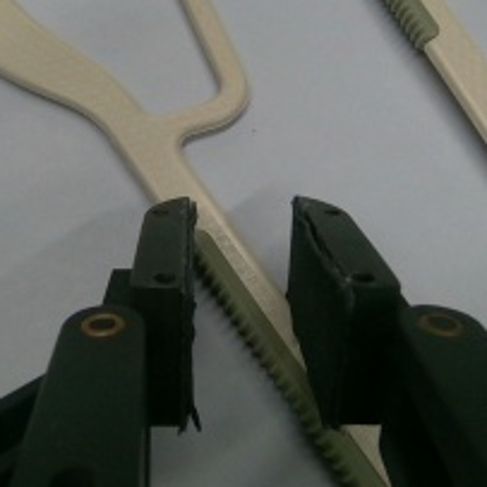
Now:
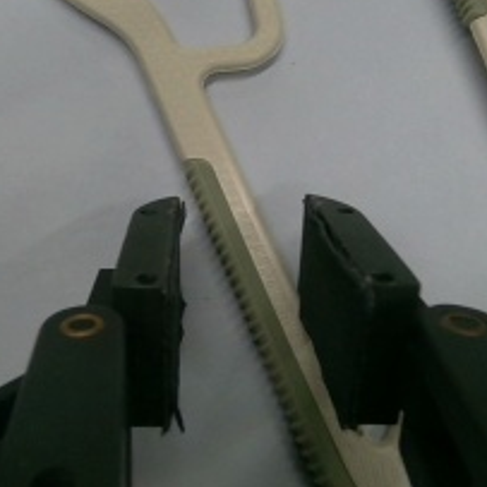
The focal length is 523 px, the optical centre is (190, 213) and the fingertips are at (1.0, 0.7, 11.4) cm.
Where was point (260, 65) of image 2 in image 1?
[232, 120]
